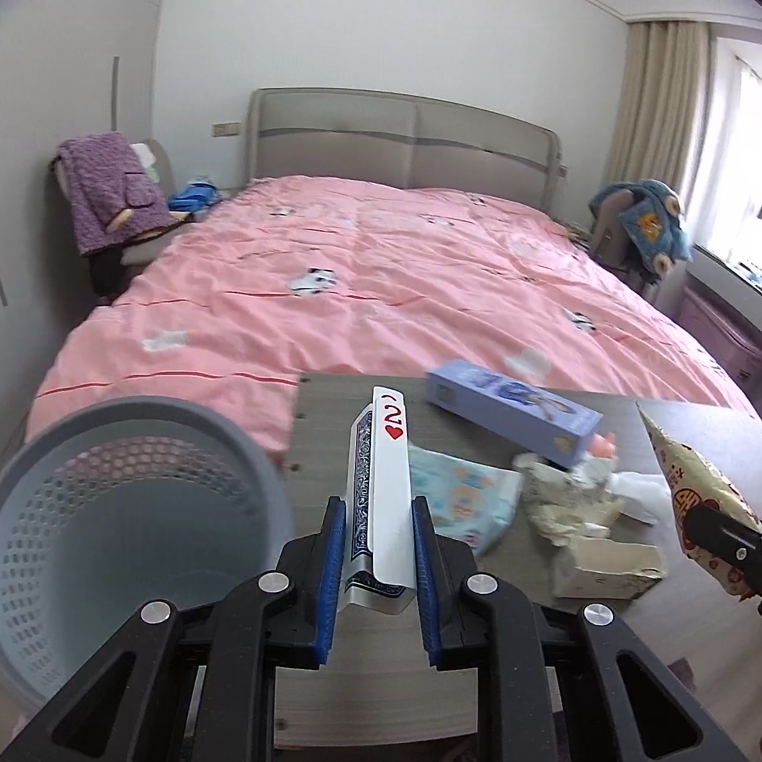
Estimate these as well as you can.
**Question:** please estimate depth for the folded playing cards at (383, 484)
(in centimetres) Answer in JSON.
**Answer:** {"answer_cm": 11.8}

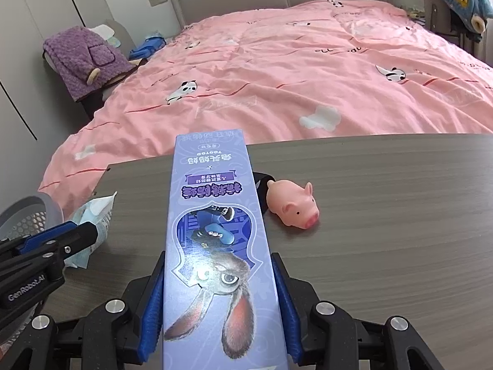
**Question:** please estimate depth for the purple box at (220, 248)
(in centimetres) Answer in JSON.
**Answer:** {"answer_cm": 10.3}

